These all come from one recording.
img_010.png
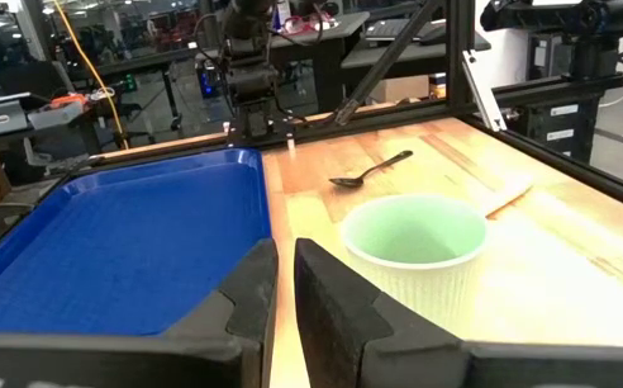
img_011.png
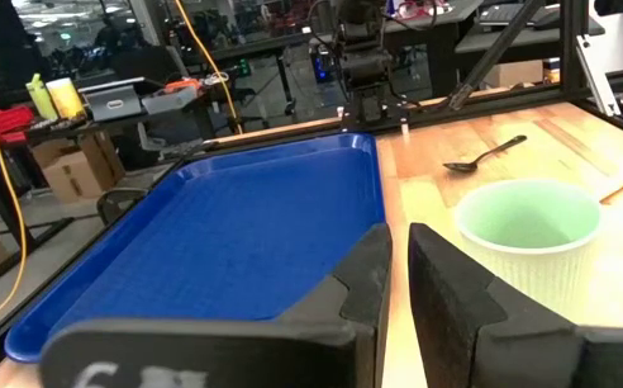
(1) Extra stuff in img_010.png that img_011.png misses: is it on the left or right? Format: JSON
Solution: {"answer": "right"}
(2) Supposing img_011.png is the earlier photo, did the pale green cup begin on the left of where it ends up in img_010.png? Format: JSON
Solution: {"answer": "no"}
